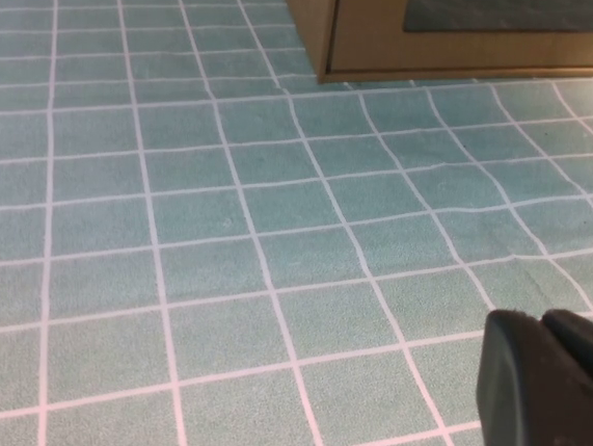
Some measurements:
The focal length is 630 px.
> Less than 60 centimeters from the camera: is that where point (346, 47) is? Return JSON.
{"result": true}
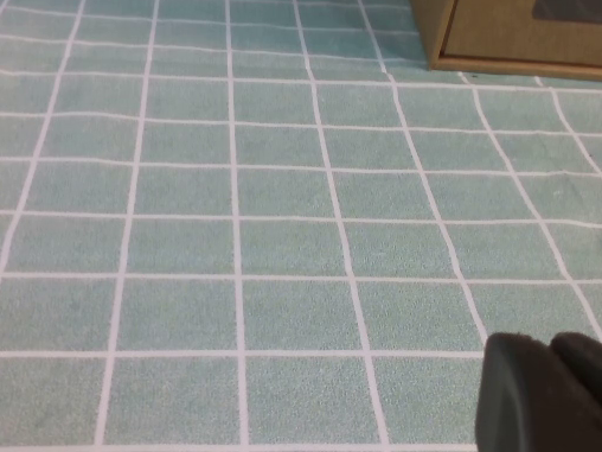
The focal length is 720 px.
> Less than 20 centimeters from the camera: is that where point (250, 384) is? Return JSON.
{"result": true}
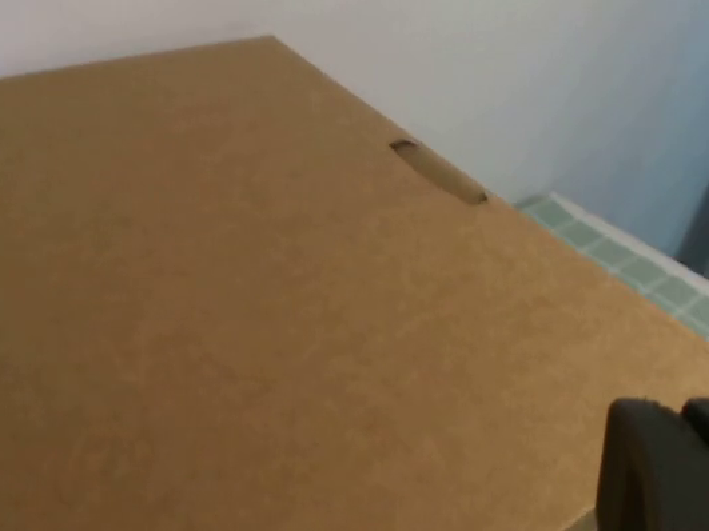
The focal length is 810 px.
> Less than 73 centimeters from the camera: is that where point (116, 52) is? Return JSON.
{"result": true}
